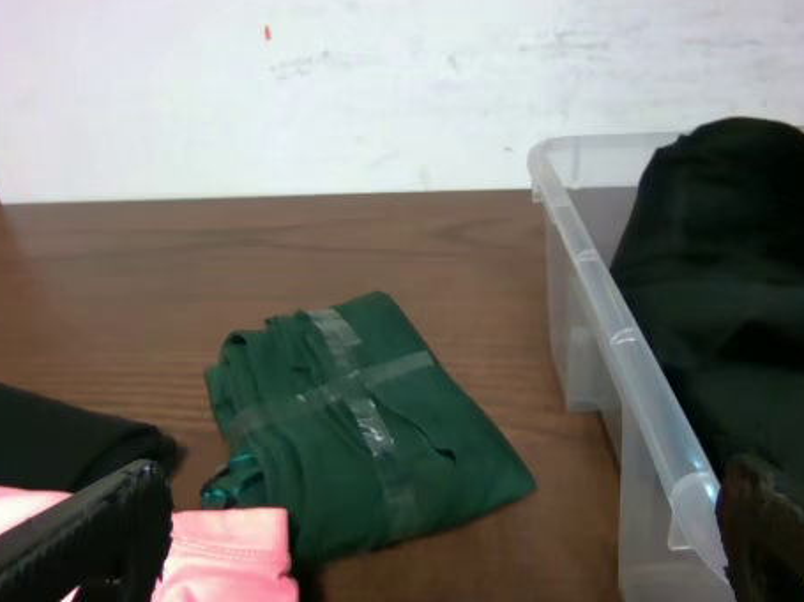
Query: Suppose the pink cloth at (225, 558) and a cup placed at the exact middle of the image trade positions. Which way does the cup travel, left or right?
(A) left
(B) right
Result: A
Query: Is the pink cloth at (225, 558) neither left of the centre nor in the exact middle of the photo?
(A) no
(B) yes
Result: A
